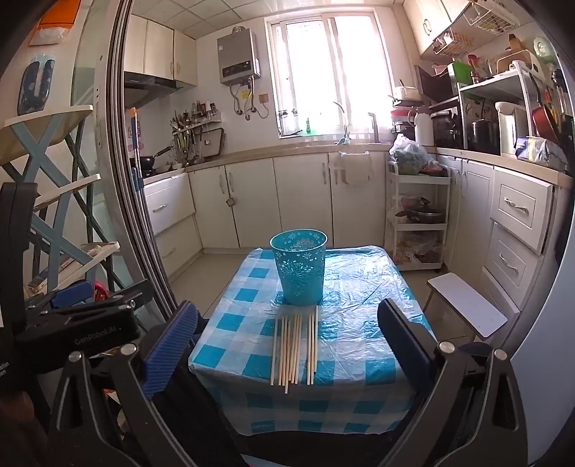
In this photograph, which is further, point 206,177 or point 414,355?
point 206,177

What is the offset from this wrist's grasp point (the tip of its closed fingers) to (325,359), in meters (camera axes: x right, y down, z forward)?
(0.069, 0.186, 0.236)

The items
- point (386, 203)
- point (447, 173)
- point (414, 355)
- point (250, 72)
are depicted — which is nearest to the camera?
point (414, 355)

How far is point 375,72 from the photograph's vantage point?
57.26 inches

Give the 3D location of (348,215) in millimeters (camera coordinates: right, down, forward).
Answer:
(409, -169, 1451)

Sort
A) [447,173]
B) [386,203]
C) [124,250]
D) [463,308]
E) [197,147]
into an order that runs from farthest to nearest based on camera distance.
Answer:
[197,147] > [386,203] > [447,173] > [463,308] > [124,250]

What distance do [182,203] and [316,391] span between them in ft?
5.192

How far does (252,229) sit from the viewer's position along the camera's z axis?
167.0cm

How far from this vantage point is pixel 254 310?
53.1cm

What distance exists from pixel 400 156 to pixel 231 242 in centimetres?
138.2

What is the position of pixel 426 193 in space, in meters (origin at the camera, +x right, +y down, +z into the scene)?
(0.896, -0.306, 1.205)

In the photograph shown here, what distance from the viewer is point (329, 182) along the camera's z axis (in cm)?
139.3

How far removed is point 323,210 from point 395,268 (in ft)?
3.004

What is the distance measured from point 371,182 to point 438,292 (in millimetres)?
852

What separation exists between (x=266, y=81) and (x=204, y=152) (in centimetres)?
89.1

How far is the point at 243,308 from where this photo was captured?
0.541m

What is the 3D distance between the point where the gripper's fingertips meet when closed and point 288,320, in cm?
38.3

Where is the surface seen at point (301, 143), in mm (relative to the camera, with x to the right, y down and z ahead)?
(125, -859, 1819)

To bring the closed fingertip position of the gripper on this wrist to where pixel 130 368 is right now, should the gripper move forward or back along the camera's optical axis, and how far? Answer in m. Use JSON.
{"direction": "back", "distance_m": 0.076}

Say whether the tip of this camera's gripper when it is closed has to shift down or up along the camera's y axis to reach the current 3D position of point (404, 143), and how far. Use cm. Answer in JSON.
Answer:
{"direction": "up", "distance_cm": 55.9}

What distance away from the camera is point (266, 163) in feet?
4.718

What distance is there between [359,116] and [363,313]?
1.797 metres

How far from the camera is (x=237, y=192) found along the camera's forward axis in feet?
5.144

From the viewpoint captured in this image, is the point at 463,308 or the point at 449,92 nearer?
the point at 463,308

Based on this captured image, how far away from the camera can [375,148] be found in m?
1.233

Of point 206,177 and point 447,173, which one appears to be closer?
point 447,173

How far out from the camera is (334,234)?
1.535m
